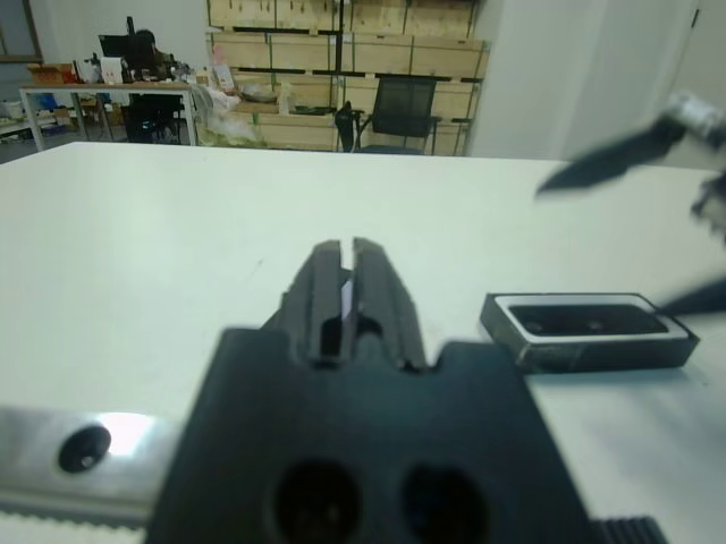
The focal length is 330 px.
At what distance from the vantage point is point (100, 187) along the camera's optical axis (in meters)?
0.441

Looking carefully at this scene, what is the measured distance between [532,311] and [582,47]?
2.605 meters

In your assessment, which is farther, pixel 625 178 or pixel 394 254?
pixel 625 178

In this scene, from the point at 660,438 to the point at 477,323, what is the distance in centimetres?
10.2

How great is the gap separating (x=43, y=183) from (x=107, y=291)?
0.348 m

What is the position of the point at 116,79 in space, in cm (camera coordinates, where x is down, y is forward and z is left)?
(-165.3, 282.0, 193.2)

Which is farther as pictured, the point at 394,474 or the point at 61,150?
the point at 61,150

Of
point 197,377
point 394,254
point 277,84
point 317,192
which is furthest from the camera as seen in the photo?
point 277,84

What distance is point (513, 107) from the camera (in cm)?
219.9

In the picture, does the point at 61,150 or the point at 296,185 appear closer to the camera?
the point at 296,185

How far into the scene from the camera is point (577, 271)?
289 millimetres

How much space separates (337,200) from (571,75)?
2432 millimetres

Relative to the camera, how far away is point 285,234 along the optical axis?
0.335 meters

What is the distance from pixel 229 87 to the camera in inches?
105.42

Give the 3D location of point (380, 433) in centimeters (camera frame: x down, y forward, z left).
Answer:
(2.1, 4.4, -0.5)

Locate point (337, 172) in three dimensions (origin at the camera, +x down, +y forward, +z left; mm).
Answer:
(-162, 537, 9)

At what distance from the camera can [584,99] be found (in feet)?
6.834

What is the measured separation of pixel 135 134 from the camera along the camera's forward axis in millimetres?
3240

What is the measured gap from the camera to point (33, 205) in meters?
0.382

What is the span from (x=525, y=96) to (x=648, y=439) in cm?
256.7

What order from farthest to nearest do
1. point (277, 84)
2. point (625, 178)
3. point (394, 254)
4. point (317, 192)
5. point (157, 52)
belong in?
point (157, 52) → point (277, 84) → point (625, 178) → point (317, 192) → point (394, 254)

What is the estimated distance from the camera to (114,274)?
0.262 m

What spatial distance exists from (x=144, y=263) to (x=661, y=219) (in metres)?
0.577
